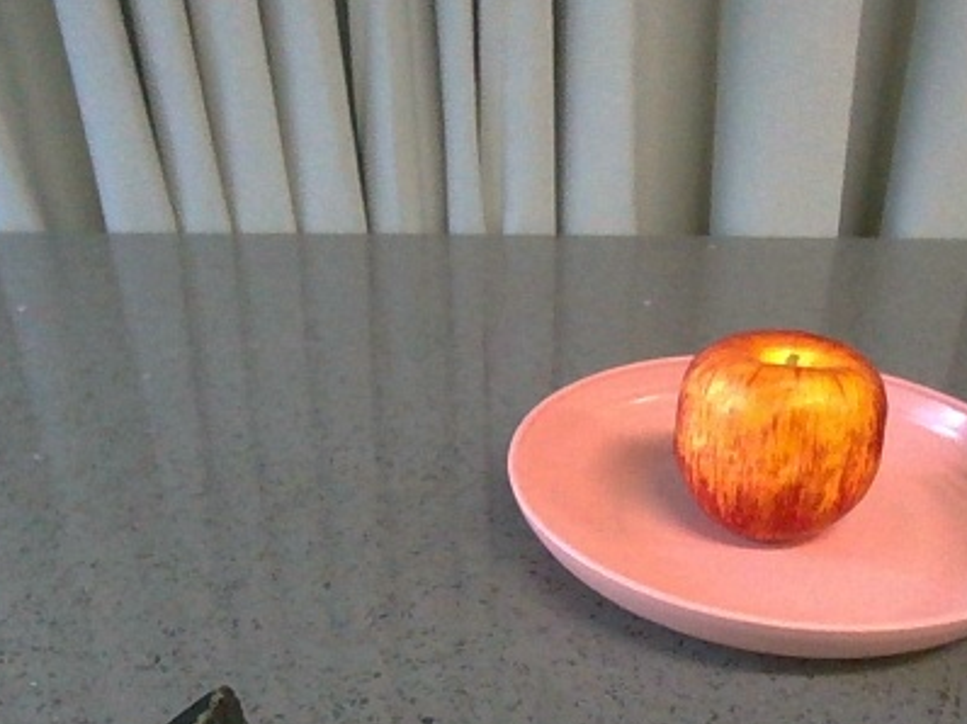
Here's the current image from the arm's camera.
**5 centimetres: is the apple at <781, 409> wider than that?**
Yes.

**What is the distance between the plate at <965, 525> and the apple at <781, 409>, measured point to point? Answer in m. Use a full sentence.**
Measured point to point, the plate at <965, 525> and the apple at <781, 409> are 0.096 metres apart.

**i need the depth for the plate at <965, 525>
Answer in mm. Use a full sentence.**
The distance from the camera to the plate at <965, 525> is 345 millimetres.

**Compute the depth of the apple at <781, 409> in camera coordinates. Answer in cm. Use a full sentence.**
The apple at <781, 409> appears at a camera distance of 30.2 centimetres.

